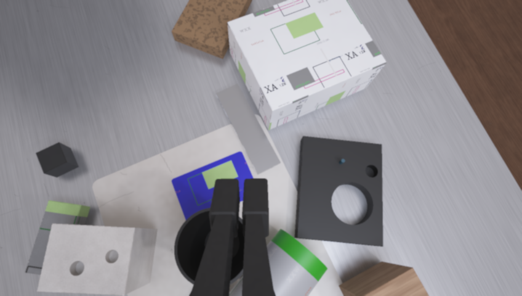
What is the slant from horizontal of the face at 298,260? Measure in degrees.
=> 4
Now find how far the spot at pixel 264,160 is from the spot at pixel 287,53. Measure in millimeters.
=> 118
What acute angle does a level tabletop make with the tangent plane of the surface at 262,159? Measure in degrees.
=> 0
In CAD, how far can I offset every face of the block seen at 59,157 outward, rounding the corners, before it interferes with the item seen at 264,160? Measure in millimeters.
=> 175
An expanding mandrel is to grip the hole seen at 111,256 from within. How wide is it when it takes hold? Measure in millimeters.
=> 11
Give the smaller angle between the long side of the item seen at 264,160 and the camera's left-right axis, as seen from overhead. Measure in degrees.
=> 62
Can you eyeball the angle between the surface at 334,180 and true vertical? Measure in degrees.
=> 90
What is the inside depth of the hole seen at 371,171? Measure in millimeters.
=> 12
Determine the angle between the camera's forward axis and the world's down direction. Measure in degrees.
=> 16
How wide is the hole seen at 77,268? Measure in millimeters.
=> 12
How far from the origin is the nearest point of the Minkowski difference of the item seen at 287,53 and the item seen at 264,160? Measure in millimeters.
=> 7
